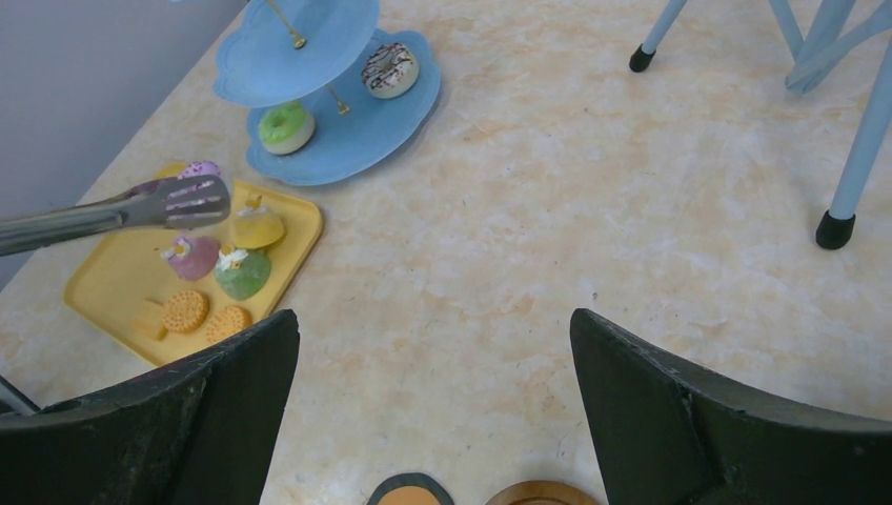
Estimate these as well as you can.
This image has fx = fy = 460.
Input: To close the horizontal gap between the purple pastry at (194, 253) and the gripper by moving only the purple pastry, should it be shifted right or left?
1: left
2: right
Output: 2
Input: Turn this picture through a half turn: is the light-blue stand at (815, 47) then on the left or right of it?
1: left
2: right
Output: 1
